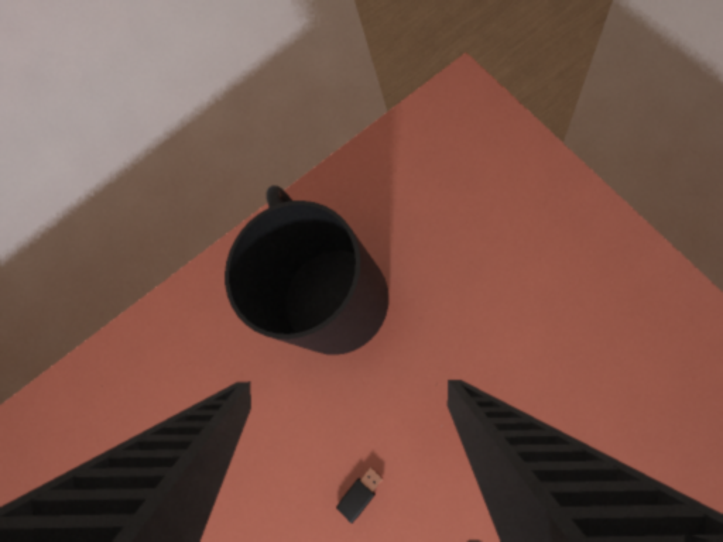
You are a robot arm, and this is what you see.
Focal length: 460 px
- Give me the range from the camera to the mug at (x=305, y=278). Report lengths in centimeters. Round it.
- 40cm.
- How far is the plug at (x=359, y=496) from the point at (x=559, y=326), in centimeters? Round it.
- 19cm.
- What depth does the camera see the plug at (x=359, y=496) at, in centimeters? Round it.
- 34cm.
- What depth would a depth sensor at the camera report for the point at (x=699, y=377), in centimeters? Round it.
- 32cm.
